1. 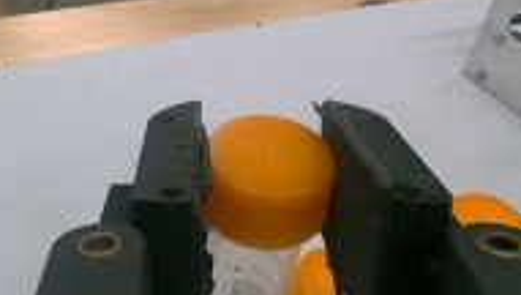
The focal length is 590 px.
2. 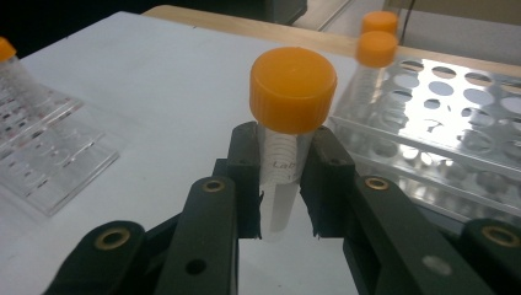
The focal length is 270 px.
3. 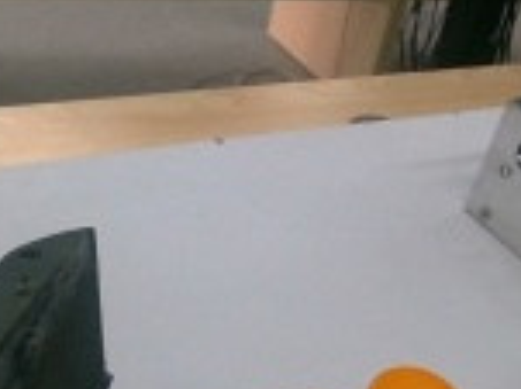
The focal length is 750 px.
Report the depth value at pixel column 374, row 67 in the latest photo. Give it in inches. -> 77.9 inches.
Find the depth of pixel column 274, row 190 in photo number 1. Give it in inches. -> 3.8 inches.
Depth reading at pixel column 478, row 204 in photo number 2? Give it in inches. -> 7.0 inches.
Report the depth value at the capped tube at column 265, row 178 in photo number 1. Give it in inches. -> 3.8 inches.
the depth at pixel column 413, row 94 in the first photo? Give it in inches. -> 16.5 inches.
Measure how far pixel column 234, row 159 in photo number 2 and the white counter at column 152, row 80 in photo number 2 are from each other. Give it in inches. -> 13.2 inches.
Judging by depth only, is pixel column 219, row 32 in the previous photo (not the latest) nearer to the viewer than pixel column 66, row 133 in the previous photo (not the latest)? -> No.
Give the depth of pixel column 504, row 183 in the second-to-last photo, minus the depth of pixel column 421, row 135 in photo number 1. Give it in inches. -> -8.8 inches.
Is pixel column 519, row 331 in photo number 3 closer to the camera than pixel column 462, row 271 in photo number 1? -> No.
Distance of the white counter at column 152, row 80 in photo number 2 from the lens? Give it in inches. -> 14.4 inches.
